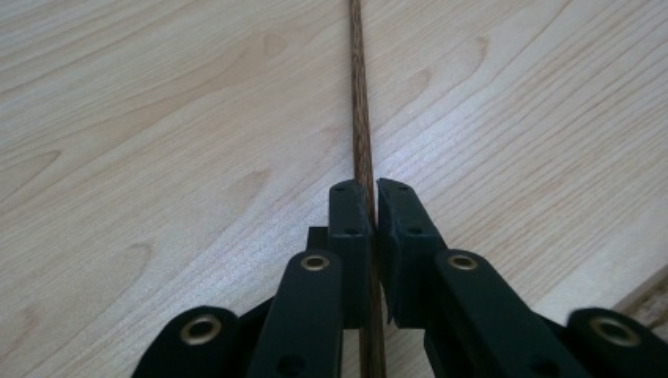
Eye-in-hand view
the single chopstick at (359, 118) depth: 5.5 in
the spot at pixel (139, 76) depth estimate: 6.3 in
Distance (the spot at pixel (139, 76), the spot at pixel (199, 158)): 2.3 in
the spot at pixel (508, 37) camera range: 6.2 in
the spot at pixel (32, 188) or the spot at pixel (257, 35) nearer camera: the spot at pixel (32, 188)
the spot at pixel (199, 158) camera distance: 5.5 in
